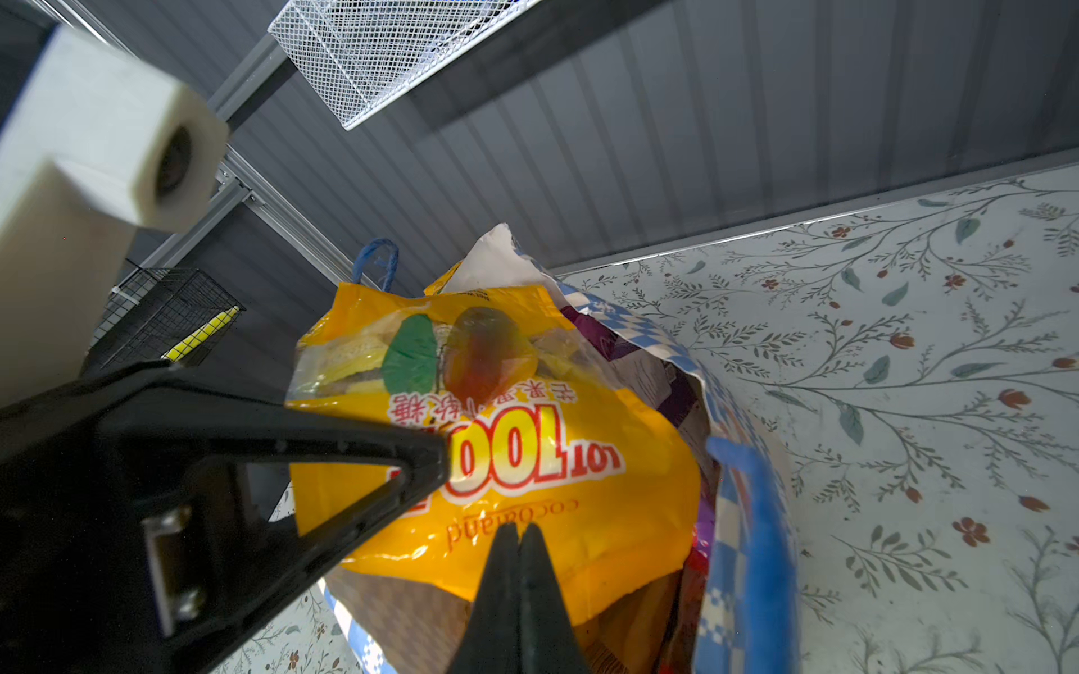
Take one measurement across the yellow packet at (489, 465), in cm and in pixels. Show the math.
Real span ≈ 13.1 cm
Endpoints: (460, 596), (530, 287)
Span in pixels = √((530 − 460)² + (596 − 287)²) = 317 px
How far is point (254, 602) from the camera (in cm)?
9.6
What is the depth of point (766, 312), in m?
0.42
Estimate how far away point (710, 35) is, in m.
0.39
